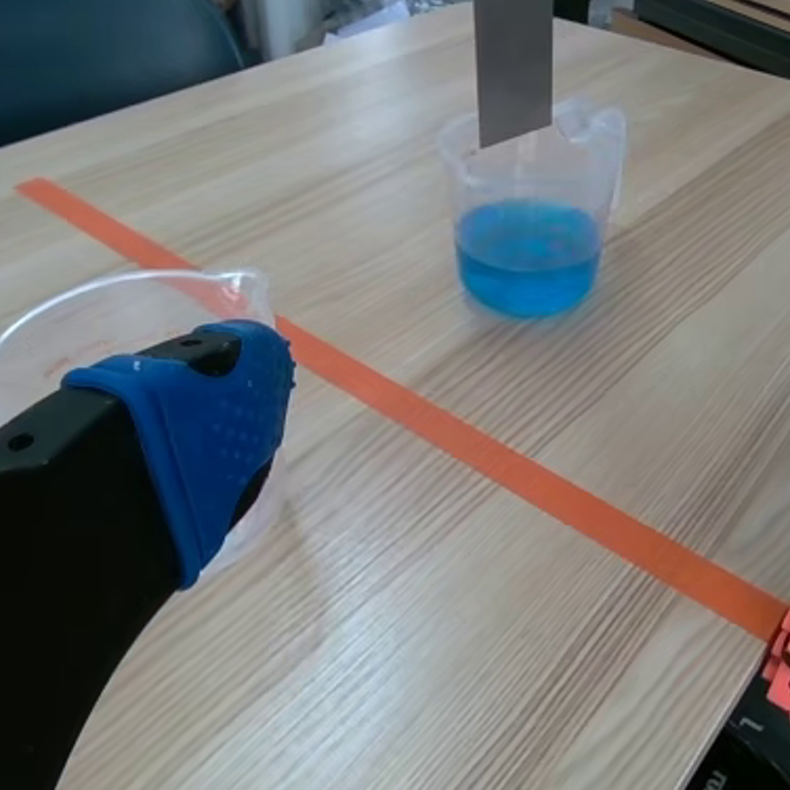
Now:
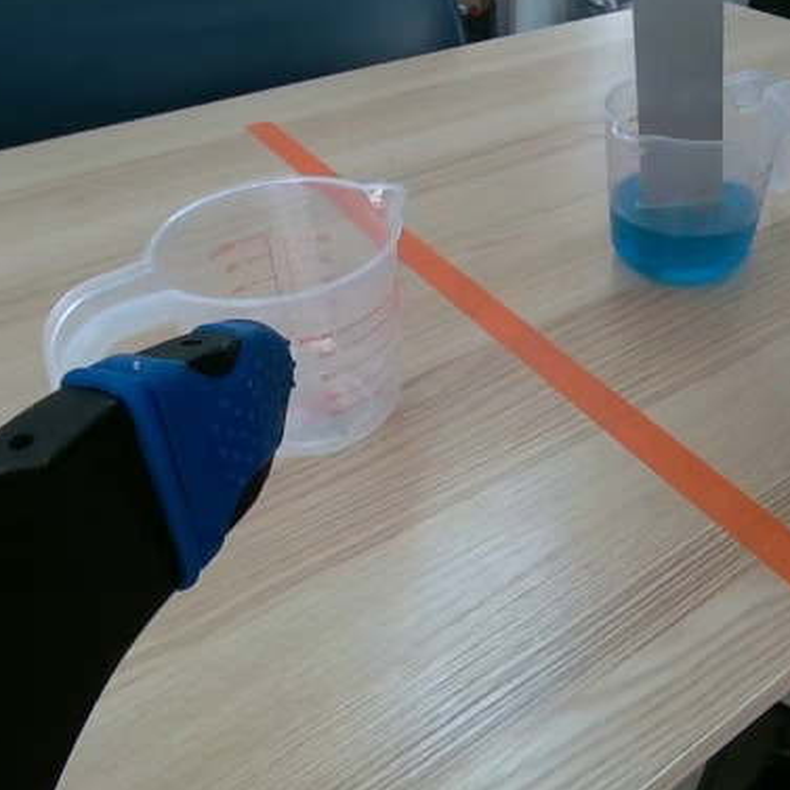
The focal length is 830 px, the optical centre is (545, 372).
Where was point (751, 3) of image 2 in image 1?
out of view
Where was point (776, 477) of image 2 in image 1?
[674, 505]
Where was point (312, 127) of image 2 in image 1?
[94, 180]
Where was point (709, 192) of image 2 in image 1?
[555, 224]
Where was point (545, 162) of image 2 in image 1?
[366, 198]
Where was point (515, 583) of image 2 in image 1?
[458, 670]
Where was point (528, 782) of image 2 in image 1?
out of view
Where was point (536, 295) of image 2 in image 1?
[396, 348]
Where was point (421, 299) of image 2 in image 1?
hidden
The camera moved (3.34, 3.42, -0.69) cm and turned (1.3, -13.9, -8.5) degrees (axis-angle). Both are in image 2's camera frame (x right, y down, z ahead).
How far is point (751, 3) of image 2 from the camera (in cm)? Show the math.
Same point in image 1: out of view, so can't triangulate
Estimated depth ≈ 251.1 cm
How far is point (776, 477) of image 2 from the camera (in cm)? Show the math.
Same point in image 1: (674, 505)
Lens distortion: small
With the camera's turn undone = (674, 505) rotated by (-1.3, 13.9, 8.5) degrees = (868, 569)
Shift in x = 868 - 776 = 92 px
Pixels from centre = 868 - 545 = 323 px
Depth = (focal length · move right - pixels from centre · move ahead) / shift = (830 · 3.34 - 323 · (-0.69)) / 92 = (2772.2 - (-222.87)) / 92 = 2995.07 / 92 = 32.6 cm
